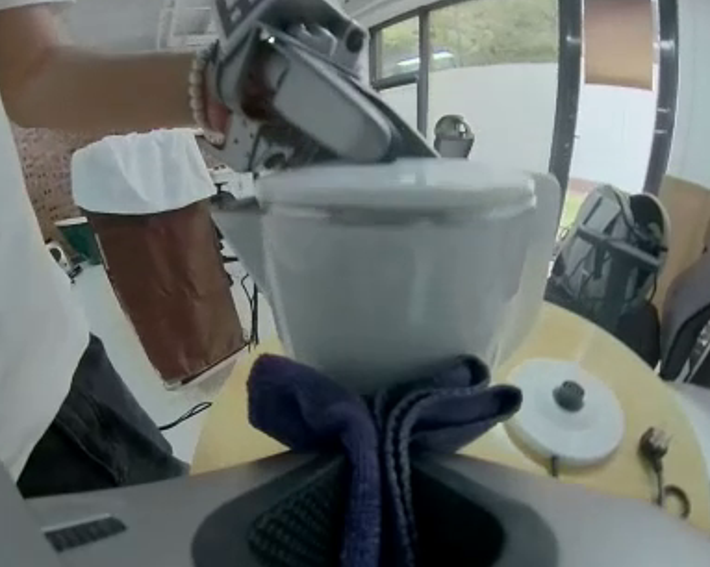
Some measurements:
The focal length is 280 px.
Can you tell if the point at x=514, y=454 is closer to the camera than the dark blue cloth at x=380, y=441? Return a boolean.
False

I need the actual distance from the point at x=484, y=73 to the dark blue cloth at x=380, y=441, not the on-screen one. No need to be exact.
Best guess: 322 centimetres.

Okay, the point at x=406, y=89 versus the point at x=186, y=178: which one's closer to the camera?
Looks like the point at x=186, y=178.

Judging by depth only, is the point at x=484, y=73 nearer to the viewer than the point at x=143, y=197? Return a boolean.
False

